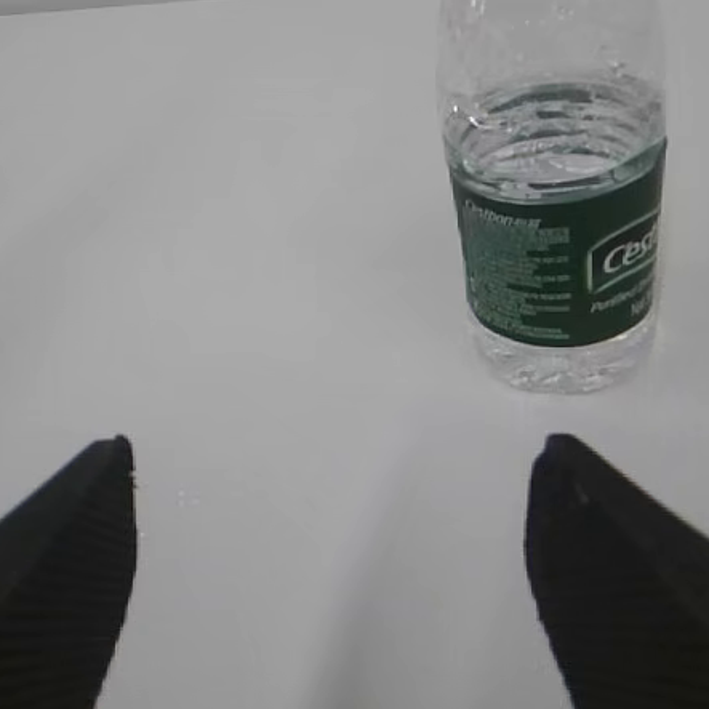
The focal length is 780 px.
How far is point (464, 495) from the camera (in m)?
0.238
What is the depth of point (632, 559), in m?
0.084
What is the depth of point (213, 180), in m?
0.412
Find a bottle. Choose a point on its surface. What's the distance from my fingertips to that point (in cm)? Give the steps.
Where the fingertips would meet: at (323, 463), depth ≈ 12.1 cm
Bottle: at (556, 184), depth ≈ 20.4 cm
Ahead = object depth - fingertip depth = 20.4 - 12.1 = 8.3 cm
Right of the fingertips ≈ 5.9 cm
Down from the fingertips ≈ -5.5 cm
Straight-line distance = sqrt(ahead^2 + right^2 + down^2) = sqrt(8.3^2 + 5.9^2 + (-5.5)^2) = 11.6 cm
